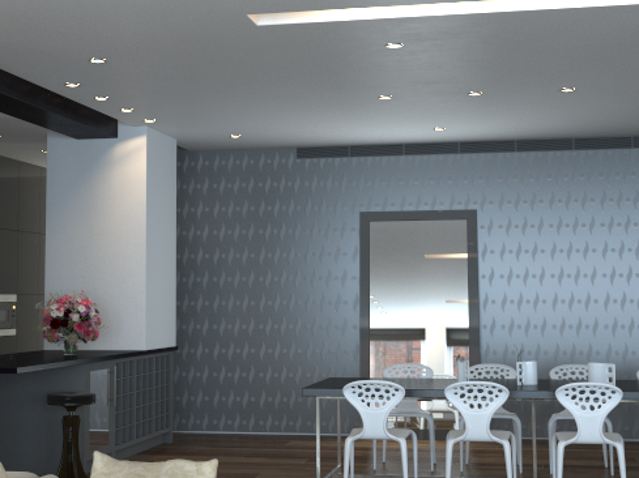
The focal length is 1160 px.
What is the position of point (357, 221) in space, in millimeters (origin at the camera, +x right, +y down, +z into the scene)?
(393, -187, 12101)

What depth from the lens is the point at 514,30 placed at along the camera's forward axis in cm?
699

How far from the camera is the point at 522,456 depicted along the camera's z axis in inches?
410

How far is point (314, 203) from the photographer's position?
12.2 metres

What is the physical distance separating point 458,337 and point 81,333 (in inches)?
155

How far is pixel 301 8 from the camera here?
6.38m

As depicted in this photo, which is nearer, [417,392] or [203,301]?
[417,392]

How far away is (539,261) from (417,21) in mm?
5495

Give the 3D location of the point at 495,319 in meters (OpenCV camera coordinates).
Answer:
(1.77, 0.80, 11.80)

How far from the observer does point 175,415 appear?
12.3 meters

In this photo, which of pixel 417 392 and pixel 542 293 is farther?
pixel 542 293

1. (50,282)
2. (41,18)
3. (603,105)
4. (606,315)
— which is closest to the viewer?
(41,18)

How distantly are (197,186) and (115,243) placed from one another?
6.45 ft

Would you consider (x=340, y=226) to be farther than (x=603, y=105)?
Yes

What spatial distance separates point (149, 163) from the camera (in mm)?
10720

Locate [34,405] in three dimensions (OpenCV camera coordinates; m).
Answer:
(-2.28, 1.33, 9.28)

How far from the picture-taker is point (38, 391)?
365 inches

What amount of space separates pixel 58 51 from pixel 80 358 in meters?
2.75

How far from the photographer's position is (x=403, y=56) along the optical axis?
771 centimetres

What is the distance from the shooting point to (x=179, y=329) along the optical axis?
40.6 ft

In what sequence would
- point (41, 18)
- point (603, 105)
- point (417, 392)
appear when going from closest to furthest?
point (41, 18)
point (417, 392)
point (603, 105)

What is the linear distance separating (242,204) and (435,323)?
7.86 feet

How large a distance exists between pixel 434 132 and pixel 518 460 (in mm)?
3257
